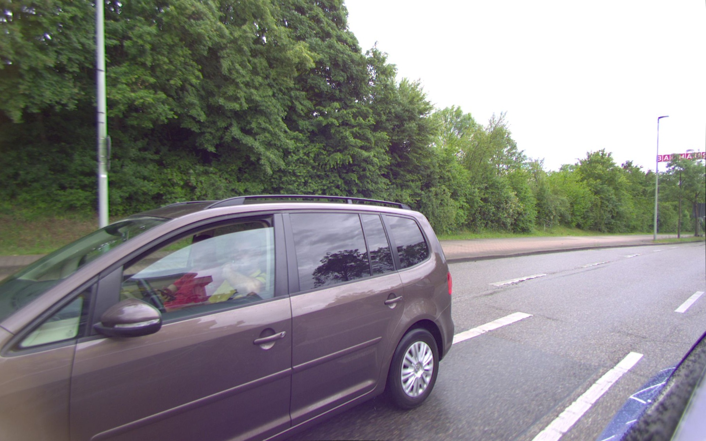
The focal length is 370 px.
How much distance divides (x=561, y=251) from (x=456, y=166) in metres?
8.50

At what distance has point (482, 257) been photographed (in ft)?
45.0

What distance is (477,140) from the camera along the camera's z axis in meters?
26.8

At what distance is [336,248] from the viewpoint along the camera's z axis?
11.8ft

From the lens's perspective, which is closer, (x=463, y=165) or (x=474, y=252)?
(x=474, y=252)

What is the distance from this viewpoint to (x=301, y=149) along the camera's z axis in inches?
654

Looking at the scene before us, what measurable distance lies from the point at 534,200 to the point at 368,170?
20449mm

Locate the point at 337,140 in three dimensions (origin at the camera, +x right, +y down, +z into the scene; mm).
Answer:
(-554, -3617, 18062)

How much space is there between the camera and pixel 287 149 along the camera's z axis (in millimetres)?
16643

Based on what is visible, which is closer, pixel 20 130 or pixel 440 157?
pixel 20 130

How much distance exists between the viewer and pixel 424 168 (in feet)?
76.3

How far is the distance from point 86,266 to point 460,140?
89.3ft

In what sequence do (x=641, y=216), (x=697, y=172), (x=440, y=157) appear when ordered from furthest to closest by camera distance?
(x=641, y=216), (x=697, y=172), (x=440, y=157)

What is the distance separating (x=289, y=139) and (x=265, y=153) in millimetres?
1247

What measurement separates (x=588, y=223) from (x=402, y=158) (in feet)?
97.8

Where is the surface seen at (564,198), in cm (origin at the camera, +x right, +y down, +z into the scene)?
(2121, -169, 3572)

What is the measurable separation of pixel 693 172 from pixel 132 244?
43697 mm

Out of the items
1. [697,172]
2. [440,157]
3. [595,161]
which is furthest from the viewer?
[595,161]

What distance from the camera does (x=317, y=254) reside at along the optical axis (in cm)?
353

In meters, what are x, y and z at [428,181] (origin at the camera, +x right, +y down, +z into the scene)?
(5.44, -2.24, 24.70)

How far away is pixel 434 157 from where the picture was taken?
77.1 feet

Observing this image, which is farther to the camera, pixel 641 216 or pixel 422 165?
pixel 641 216

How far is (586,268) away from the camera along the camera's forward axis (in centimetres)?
1153
